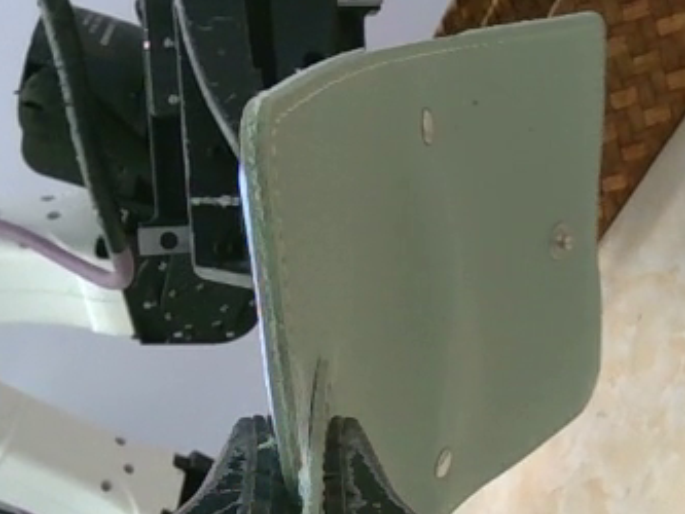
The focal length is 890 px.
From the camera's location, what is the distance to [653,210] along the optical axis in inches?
15.69

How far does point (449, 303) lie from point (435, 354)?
0.01 m

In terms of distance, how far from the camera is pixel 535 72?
184 millimetres

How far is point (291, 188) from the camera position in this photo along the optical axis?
12.7 centimetres

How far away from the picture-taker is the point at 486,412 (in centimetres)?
18.8

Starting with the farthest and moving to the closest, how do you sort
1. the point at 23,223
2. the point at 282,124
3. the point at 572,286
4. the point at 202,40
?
the point at 23,223, the point at 202,40, the point at 572,286, the point at 282,124

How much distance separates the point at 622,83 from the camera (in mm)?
388

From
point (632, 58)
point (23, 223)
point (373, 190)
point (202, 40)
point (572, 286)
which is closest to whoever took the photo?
point (373, 190)

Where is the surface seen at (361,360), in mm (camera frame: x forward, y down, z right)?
(147, 17, 3)

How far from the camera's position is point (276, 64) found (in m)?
0.27

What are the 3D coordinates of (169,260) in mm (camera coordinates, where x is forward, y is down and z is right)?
(392, 2, -76)

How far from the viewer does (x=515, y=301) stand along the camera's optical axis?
0.19 metres

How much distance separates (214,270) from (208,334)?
14.6 centimetres

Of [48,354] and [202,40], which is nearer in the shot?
[202,40]

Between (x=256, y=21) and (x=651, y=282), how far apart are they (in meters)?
0.21

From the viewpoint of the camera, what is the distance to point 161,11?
28.4cm

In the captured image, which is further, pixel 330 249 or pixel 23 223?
pixel 23 223

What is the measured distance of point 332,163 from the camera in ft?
0.45

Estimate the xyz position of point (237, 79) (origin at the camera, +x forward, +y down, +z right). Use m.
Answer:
(0.263, -0.052, -0.031)

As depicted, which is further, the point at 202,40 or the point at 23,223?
the point at 23,223

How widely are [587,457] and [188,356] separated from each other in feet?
1.83

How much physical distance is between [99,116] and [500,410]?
0.23 m

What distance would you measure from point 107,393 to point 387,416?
776mm
